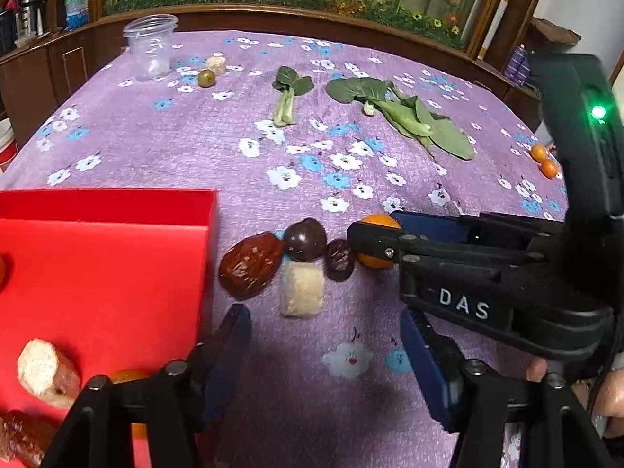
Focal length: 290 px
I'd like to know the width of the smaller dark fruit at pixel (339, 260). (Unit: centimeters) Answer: That'd be about 1.9 cm.
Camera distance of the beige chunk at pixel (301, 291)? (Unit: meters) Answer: Roughly 0.143 m.
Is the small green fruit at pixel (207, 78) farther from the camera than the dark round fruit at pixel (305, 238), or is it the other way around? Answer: It's the small green fruit.
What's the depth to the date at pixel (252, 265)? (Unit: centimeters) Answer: 15.2 cm.
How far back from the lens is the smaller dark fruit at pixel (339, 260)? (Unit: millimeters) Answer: Estimated at 175 mm.
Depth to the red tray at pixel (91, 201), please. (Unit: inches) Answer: Around 5.8 in.
